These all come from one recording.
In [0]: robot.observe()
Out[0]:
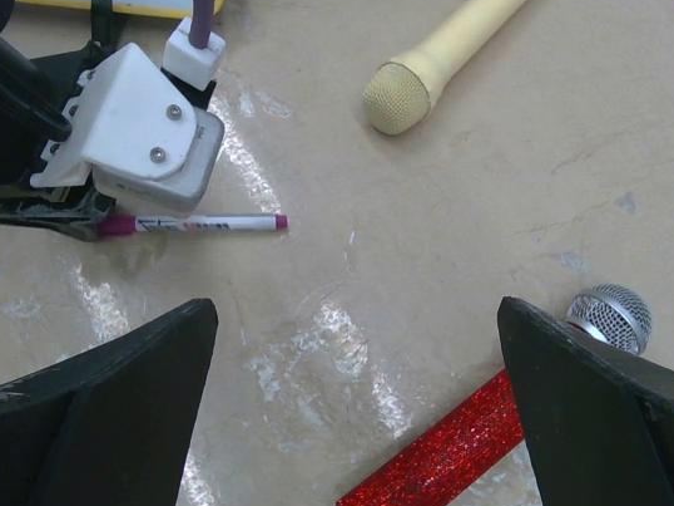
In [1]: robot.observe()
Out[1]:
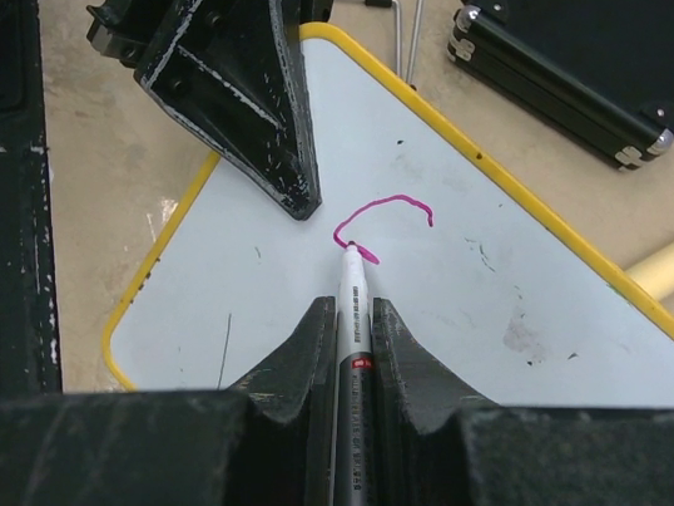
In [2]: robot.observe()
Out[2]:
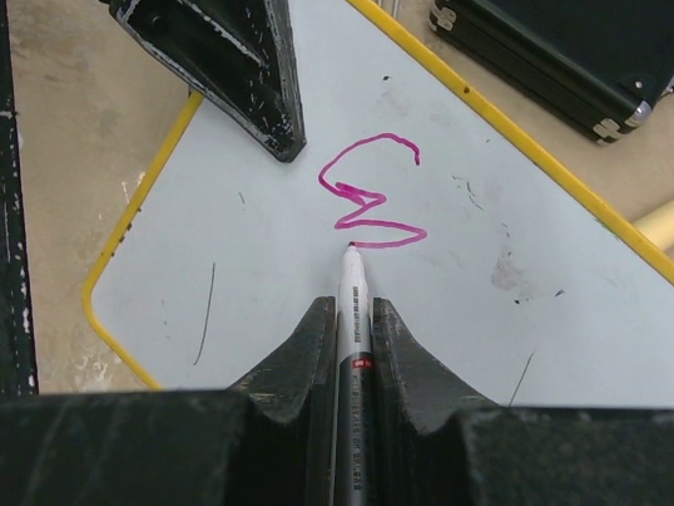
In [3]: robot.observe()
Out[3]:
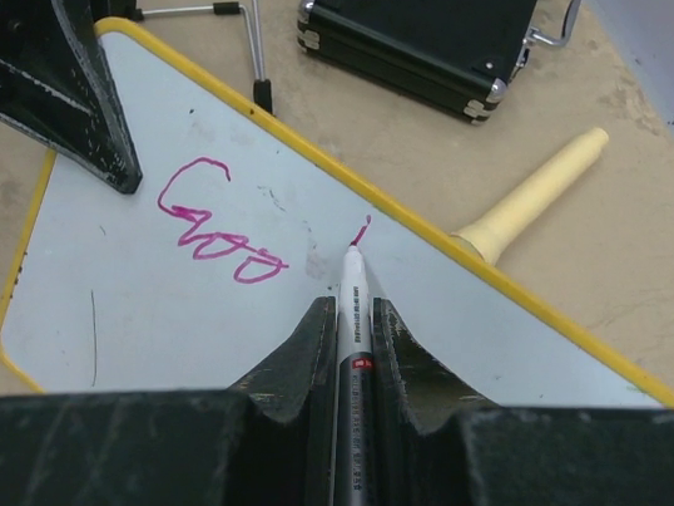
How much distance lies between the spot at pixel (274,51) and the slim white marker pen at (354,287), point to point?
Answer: ~40.7 centimeters
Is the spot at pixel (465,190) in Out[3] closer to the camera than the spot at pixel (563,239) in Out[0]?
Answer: No
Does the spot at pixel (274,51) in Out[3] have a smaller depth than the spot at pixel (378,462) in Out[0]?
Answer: No
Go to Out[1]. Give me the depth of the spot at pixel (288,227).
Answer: ~20.9 centimeters
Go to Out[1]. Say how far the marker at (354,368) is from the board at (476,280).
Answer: ~8.4 centimeters
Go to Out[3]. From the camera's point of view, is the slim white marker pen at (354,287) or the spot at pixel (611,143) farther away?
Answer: The spot at pixel (611,143)
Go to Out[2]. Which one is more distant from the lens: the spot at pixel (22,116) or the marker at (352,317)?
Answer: The spot at pixel (22,116)
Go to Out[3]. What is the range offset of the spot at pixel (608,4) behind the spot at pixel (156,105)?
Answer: ~33.7 centimeters
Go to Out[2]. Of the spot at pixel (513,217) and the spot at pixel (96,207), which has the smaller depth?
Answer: The spot at pixel (513,217)
